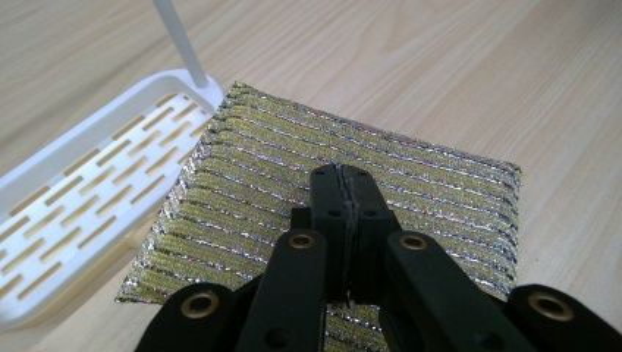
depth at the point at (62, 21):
255mm.
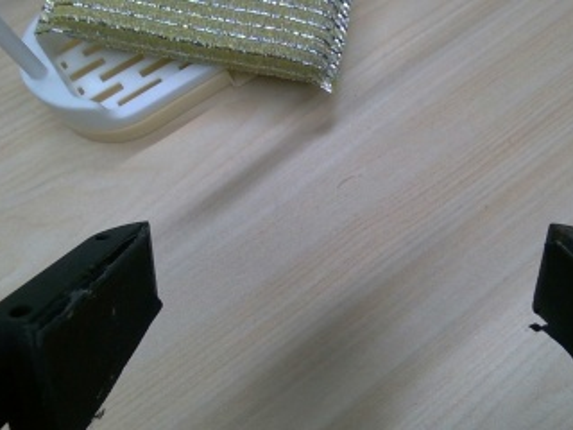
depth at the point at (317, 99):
189mm.
